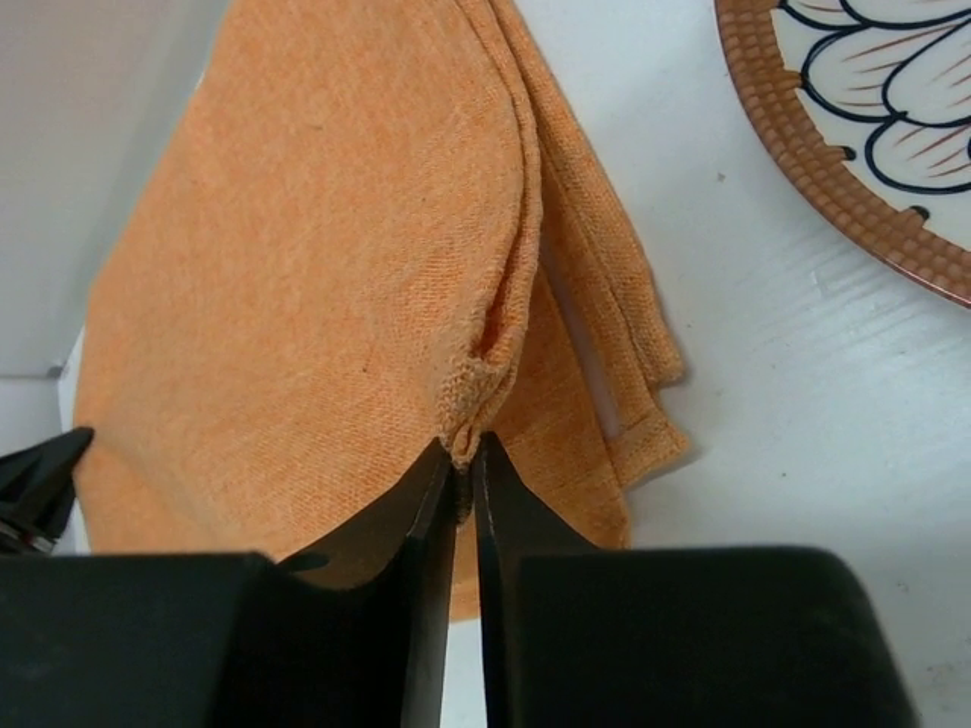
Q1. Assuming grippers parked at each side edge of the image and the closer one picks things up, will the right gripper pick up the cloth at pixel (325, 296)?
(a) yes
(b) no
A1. b

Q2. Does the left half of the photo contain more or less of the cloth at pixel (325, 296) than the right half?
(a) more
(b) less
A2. a

